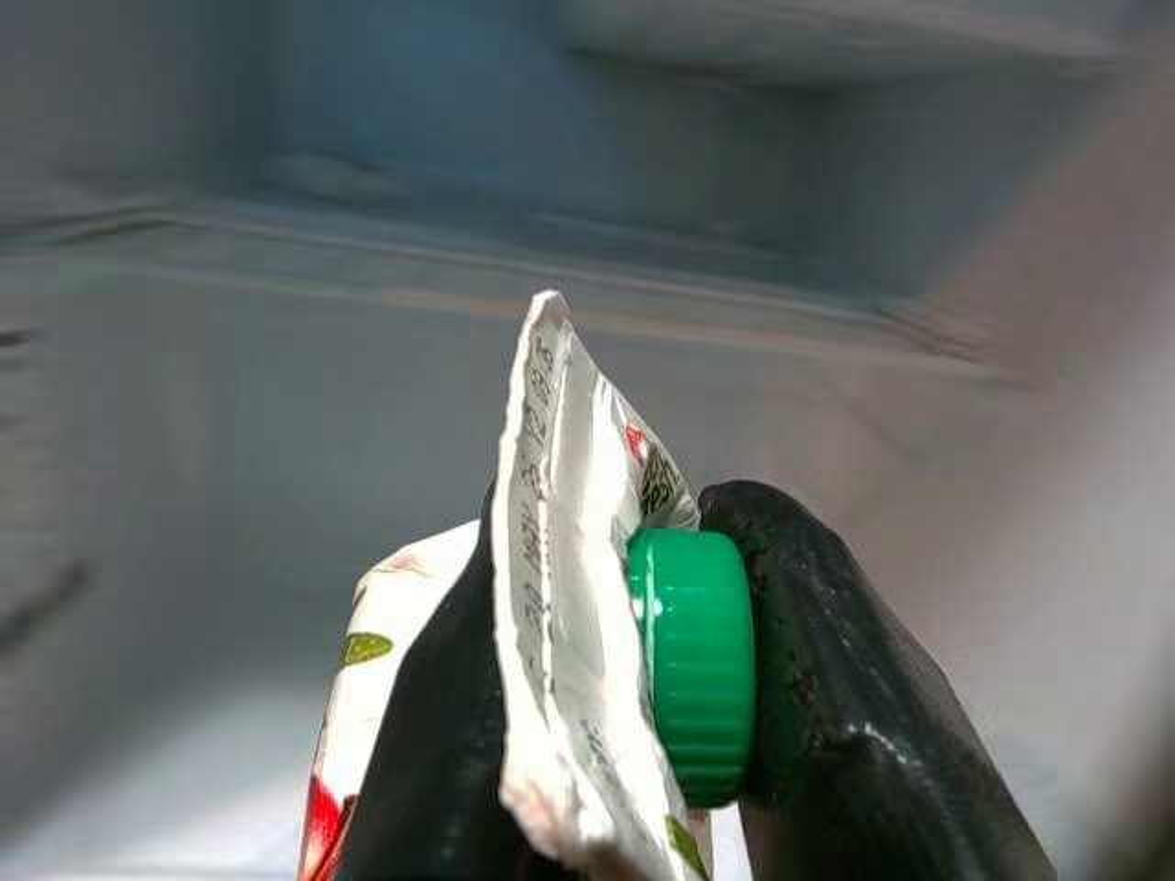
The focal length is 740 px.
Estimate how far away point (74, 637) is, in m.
0.29
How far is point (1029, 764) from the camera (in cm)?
23.6
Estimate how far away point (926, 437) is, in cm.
30.5
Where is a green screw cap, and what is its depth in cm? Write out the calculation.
Location: (696, 665)
Opposite edges: (678, 528), (729, 803)
Span in the image = sqrt((729 - 678)^2 + (803 - 528)^2) = 280 px
Physical span ≈ 2.6 cm
Distance from the camera = focal length * physical span / span in the image = 740 * 2.6 / 280 = 6.9 cm
